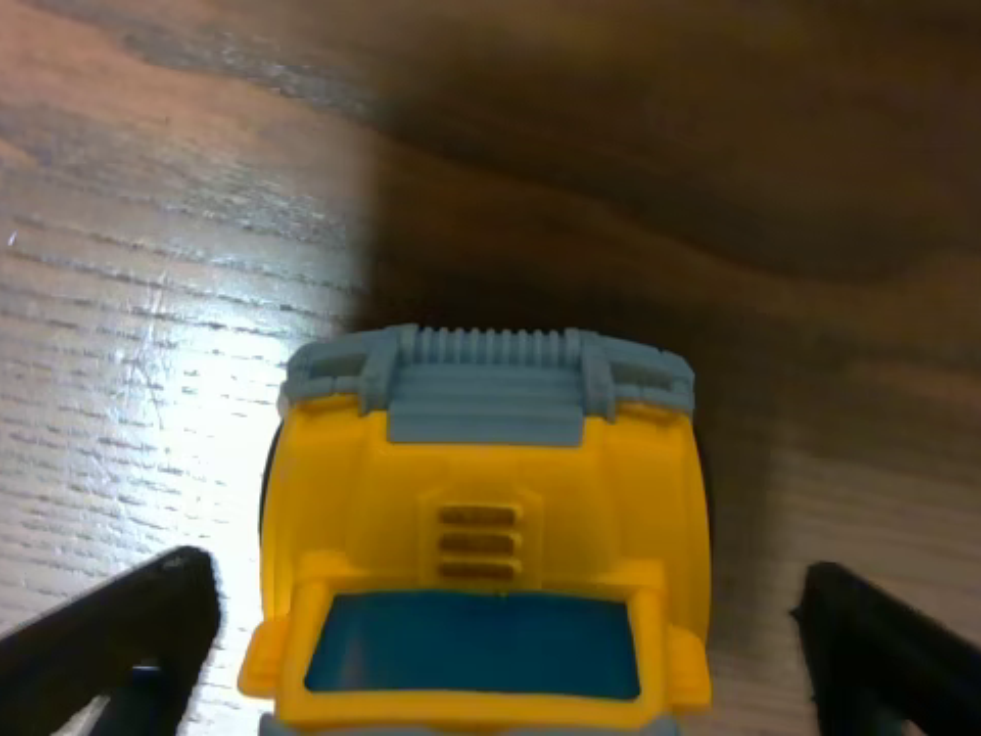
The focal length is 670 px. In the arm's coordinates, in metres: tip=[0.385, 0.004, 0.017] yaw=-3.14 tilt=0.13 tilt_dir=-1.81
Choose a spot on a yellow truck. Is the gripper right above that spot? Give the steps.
Yellow truck: at (483, 508)
Spot straight below the gripper: (497, 505)
Gap right in the image ≈ -0.003 m
Gap up in the image ≈ 0.023 m
Image right, in the arm's axes = (cos(yaw), sin(yaw)) = (cos(-3.14), sin(-3.14)) = (-1.000, -0.002)
Image up, in the arm's axes = (-sin(yaw), cos(yaw)) = (0.002, -1.000)
Move = gap right × image right + gap up × image up = -0.003 × (-1.000, -0.002) + 0.023 × (0.002, -1.000) = (0.003, -0.023) m
Goal = tip + move = (0.385, 0.004) + (0.003, -0.023) = (0.388, -0.019) m
Distance to move = √(0.003² + (-0.023)²) = 0.023 m
Lined up (within 0.02 m)? 0.023 ≥ 0.02, so no
